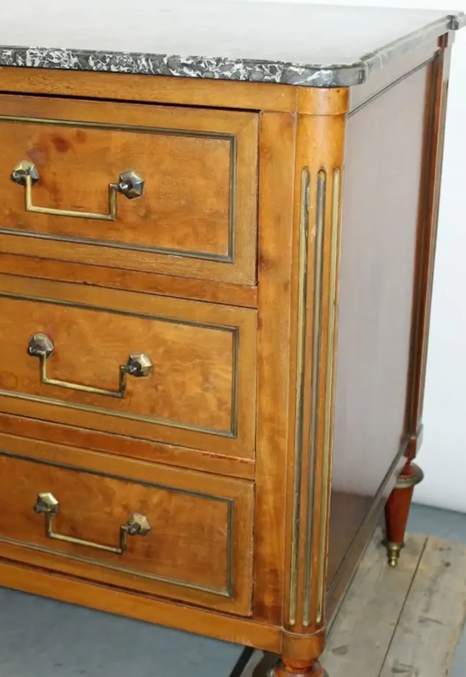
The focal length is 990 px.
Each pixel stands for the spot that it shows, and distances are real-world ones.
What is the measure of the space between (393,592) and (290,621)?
1.72 ft

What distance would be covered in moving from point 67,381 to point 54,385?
2 cm

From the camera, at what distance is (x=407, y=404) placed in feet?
5.37

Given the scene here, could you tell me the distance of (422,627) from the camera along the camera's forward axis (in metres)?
1.58

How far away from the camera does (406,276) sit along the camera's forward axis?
59.3 inches

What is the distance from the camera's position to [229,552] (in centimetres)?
119

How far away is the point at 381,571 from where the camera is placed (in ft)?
5.63

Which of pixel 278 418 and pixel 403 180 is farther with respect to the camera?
pixel 403 180

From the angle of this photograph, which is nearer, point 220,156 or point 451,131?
point 220,156

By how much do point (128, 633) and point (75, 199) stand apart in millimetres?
839

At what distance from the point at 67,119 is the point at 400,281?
58 centimetres

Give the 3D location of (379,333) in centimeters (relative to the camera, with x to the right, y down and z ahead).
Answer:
(20, -1, 137)

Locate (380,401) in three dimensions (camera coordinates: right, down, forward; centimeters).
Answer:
(21, 9, 144)

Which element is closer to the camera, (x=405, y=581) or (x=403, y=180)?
(x=403, y=180)

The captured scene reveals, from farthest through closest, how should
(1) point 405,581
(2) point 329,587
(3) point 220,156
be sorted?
1. (1) point 405,581
2. (2) point 329,587
3. (3) point 220,156

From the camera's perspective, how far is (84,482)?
49.3 inches

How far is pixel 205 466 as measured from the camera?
1.18 metres

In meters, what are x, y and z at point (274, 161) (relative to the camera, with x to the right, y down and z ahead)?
(0.04, -0.18, 1.02)

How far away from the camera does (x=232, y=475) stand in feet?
3.82

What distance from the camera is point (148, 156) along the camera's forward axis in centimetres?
108

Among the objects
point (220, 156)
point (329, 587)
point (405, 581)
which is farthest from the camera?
point (405, 581)

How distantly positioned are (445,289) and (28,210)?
0.97m

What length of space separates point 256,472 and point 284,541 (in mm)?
90
